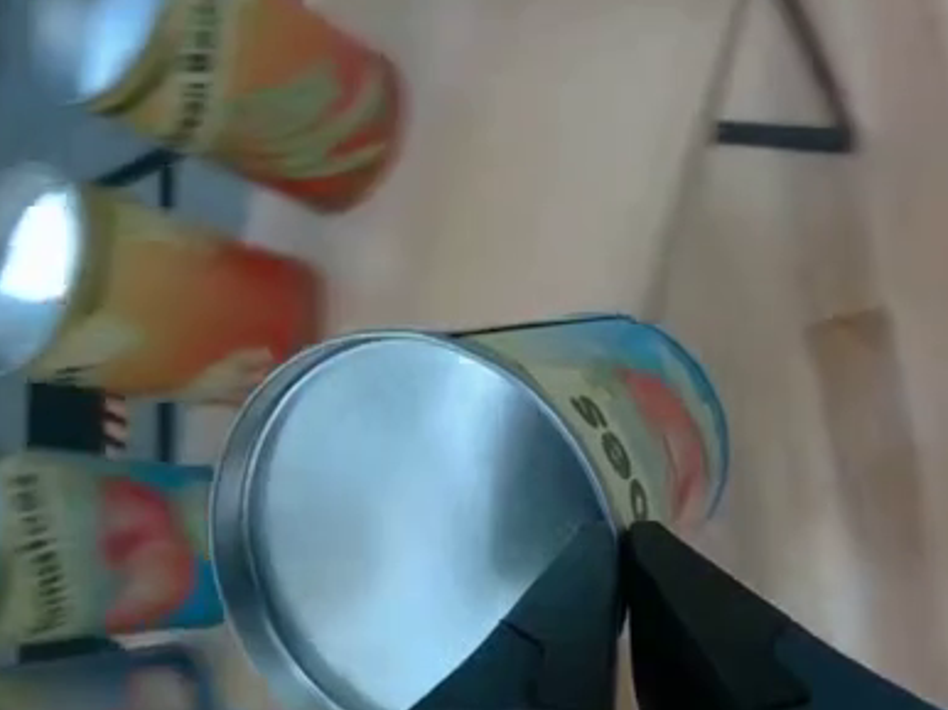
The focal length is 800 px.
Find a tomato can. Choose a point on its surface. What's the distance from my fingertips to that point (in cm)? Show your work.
Where the fingertips would meet: pixel (619, 560), depth ≈ 11.0 cm
Tomato can: pixel (42, 544), depth ≈ 24.6 cm
Ahead = object depth − fingertip depth = 24.6 − 11.0 = 13.6 cm
Right of the fingertips ≈ -16.7 cm
Down from the fingertips ≈ 1.9 cm
Straight-line distance = √(ahead² + right² + down²) = √(13.6² + (-16.7)² + 1.9²) = 21.6 cm
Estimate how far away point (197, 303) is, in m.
0.26
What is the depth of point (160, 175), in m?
2.15
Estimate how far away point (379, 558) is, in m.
0.13
